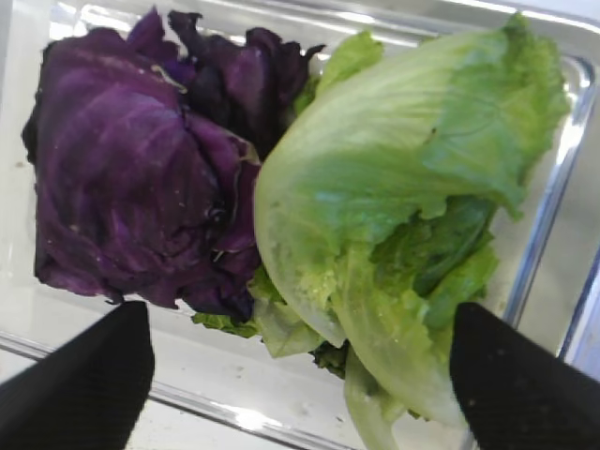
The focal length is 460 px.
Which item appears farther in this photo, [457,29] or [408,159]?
[457,29]

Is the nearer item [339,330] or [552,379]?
[552,379]

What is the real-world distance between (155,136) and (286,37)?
66mm

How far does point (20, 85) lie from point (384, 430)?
7.95 inches

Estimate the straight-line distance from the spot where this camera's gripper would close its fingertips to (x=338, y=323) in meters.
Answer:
0.040

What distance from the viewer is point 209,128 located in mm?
144

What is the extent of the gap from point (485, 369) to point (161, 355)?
0.506 ft

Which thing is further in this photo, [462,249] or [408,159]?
[462,249]

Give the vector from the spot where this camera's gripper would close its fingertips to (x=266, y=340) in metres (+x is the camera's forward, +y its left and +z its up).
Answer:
(0.066, 0.014, -0.020)

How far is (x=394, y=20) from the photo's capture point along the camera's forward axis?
0.168m

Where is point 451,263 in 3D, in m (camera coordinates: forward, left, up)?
(0.150, -0.049, -0.017)

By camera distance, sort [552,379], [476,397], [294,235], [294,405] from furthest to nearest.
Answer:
[294,405] → [294,235] → [476,397] → [552,379]

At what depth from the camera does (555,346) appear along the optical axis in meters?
0.178

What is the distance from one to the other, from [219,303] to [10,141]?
0.395ft

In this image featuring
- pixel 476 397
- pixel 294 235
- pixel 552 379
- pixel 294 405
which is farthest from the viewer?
pixel 294 405

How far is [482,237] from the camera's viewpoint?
0.151 meters

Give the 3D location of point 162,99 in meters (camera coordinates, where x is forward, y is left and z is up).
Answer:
(0.138, 0.042, 0.033)

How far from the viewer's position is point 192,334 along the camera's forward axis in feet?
0.673

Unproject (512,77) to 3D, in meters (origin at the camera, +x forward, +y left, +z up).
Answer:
(0.114, -0.052, 0.033)

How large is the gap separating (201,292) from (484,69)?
12.7cm

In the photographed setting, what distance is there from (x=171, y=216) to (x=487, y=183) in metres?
0.097

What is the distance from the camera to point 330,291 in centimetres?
15.2

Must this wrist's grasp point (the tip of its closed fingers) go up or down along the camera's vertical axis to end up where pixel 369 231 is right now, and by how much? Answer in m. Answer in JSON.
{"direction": "up", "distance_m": 0.027}

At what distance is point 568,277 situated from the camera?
0.567 ft

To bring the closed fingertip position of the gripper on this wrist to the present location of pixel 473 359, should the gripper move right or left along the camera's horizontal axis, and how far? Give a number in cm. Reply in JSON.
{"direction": "right", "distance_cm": 4.0}

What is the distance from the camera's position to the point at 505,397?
0.302 feet

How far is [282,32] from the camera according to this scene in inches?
6.88
